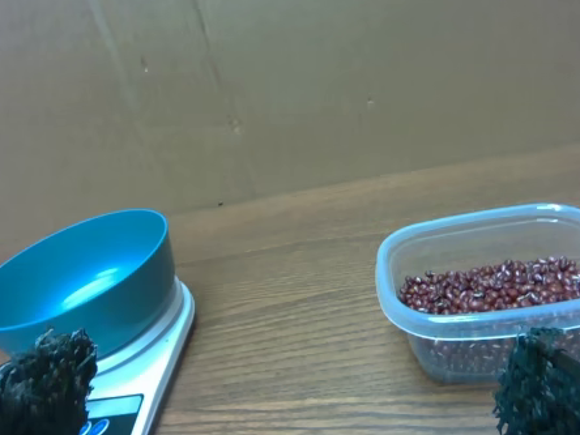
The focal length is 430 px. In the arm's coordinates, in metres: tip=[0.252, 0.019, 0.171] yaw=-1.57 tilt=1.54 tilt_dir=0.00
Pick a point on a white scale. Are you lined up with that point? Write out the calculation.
White scale: at (133, 376)
Where the gripper would land, going straight down: below the image
Gap right in the image ≈ -0.176 m
Gap up in the image ≈ 0.167 m
Image right, in the arm's axes = (cos(yaw), sin(yaw)) = (cos(-1.57), sin(-1.57)) = (0.001, -1.000)
Image up, in the arm's axes = (-sin(yaw), cos(yaw)) = (1.000, 0.001)
Move = gap right × image right + gap up × image up = -0.176 × (0.001, -1.000) + 0.167 × (1.000, 0.001) = (0.167, 0.176) m
Goal = tip + move = (0.252, 0.019) + (0.167, 0.176) = (0.419, 0.195) m
Length of the move = √(0.167² + 0.176²) = 0.243 m
Lined up (within 0.02 m)? 0.243 ≥ 0.02, so no
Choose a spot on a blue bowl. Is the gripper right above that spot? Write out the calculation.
Blue bowl: at (88, 280)
Where the gripper would land, going straight down: below the image
Gap right in the image ≈ -0.259 m
Gap up in the image ≈ 0.281 m
Image right, in the arm's axes = (cos(yaw), sin(yaw)) = (cos(-1.57), sin(-1.57)) = (0.001, -1.000)
Image up, in the arm's axes = (-sin(yaw), cos(yaw)) = (1.000, 0.001)
Move = gap right × image right + gap up × image up = -0.259 × (0.001, -1.000) + 0.281 × (1.000, 0.001) = (0.281, 0.259) m
Goal = tip + move = (0.252, 0.019) + (0.281, 0.259) = (0.533, 0.278) m
Length of the move = √(0.281² + 0.259²) = 0.382 m
Lined up (within 0.02 m)? 0.382 ≥ 0.02, so no
